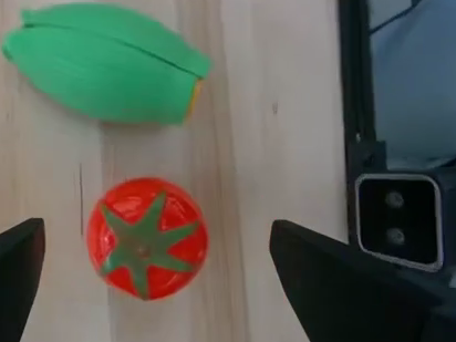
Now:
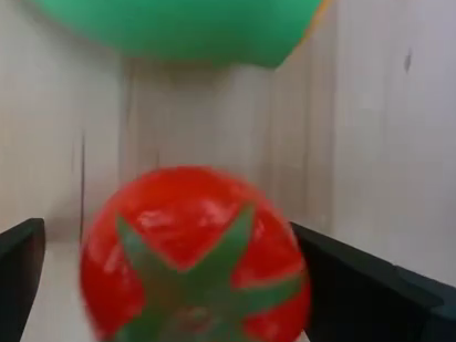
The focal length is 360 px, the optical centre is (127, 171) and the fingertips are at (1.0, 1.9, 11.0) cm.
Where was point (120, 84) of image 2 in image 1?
[103, 136]
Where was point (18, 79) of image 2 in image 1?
[40, 136]
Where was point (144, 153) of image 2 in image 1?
[117, 173]
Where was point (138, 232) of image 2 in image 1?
[113, 212]
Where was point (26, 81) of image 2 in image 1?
[45, 137]
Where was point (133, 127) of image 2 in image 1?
[110, 159]
